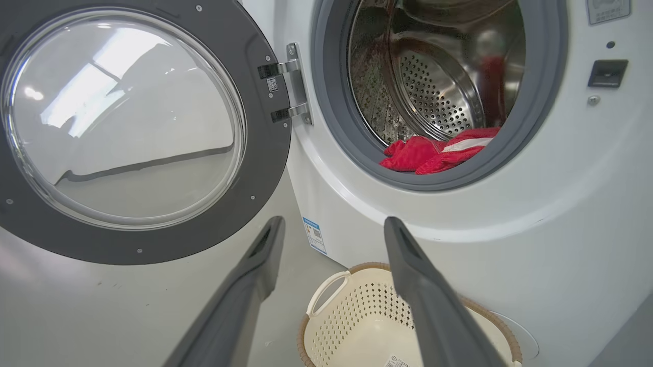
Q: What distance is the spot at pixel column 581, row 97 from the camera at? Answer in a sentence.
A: It's 8 in away.
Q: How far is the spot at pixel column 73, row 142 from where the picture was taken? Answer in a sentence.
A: I'd estimate 12 in.
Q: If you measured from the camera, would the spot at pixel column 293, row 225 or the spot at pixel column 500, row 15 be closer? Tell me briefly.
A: Looks like the spot at pixel column 500, row 15.
